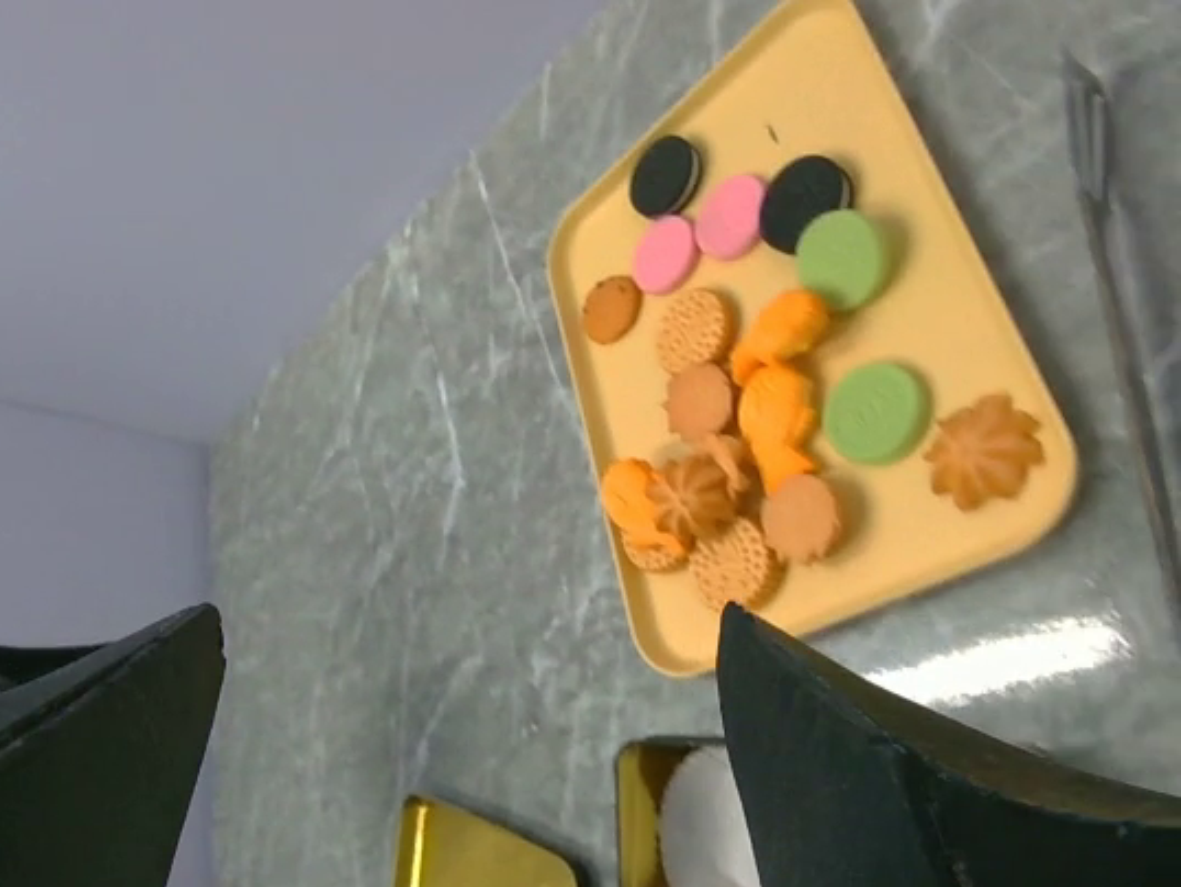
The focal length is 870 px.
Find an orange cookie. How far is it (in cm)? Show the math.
Location: (613, 306)
Endpoints: (586, 334), (636, 284)
Apparent size = sqrt((636 - 586)^2 + (334 - 284)^2) = 71 px
True size: about 4.2 cm
Distance = focal length * true size / apparent size = 870 * 4.2 / 71 = 51.5 cm
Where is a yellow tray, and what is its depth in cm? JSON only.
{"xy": [802, 86], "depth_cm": 43.3}
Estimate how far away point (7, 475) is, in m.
0.912
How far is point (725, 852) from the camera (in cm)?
40.0
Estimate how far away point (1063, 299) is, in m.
0.329
